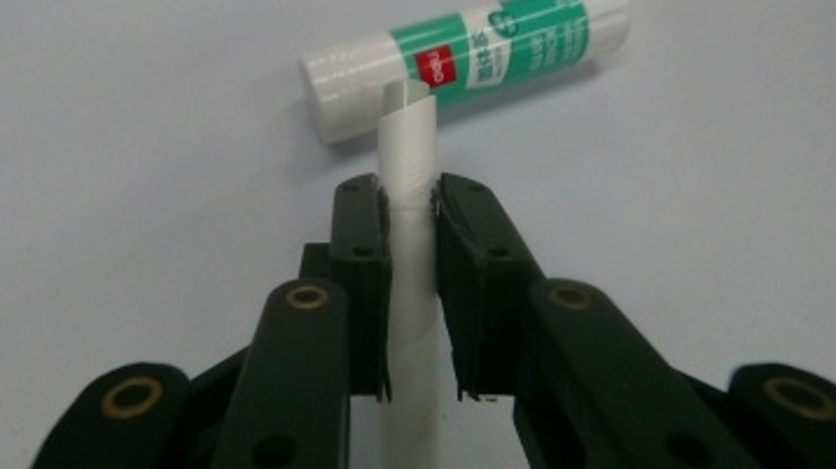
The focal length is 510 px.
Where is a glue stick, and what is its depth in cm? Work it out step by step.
Pixel: (470, 54)
Edges: (455, 11), (482, 98)
Apparent size = √((482 - 455)² + (98 - 11)²) = 91 px
Real size ≈ 2.6 cm
Distance = focal length · real size / apparent size = 510 · 2.6 / 91 = 14.6 cm
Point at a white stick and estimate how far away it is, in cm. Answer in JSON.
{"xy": [407, 213], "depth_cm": 9.9}
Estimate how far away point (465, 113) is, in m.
0.16
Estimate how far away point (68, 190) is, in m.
0.14
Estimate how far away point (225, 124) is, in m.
0.15
